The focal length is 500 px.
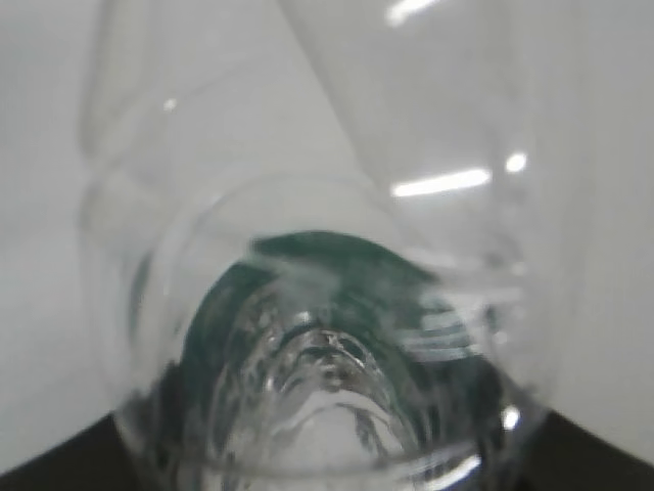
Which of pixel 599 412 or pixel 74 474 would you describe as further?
pixel 599 412

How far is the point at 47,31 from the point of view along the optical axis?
0.354m

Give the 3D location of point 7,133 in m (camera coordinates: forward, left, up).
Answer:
(0.313, 0.199, 0.058)

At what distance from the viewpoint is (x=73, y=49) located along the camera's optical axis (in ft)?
1.194

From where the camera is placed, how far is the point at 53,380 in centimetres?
28.8

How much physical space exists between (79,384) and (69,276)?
65 millimetres

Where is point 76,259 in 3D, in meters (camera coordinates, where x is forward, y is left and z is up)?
(0.320, 0.160, -0.020)

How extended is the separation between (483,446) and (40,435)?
28.1 centimetres

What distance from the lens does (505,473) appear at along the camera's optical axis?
0.063 metres

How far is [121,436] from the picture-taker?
0.071 meters

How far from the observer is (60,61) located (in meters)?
0.355

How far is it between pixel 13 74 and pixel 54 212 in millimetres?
95

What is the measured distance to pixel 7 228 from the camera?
29.7 cm

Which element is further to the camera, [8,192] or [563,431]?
[8,192]

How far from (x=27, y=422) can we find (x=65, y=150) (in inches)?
6.69

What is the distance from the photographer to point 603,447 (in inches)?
2.64

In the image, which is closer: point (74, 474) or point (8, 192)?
point (74, 474)

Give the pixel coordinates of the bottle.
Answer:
(318, 339)
